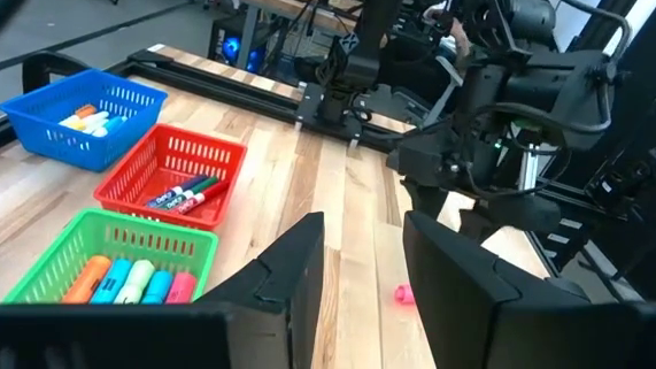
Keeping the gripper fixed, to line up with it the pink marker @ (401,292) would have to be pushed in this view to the left.
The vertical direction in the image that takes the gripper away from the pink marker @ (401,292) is up.
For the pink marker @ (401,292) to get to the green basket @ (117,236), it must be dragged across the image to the left.
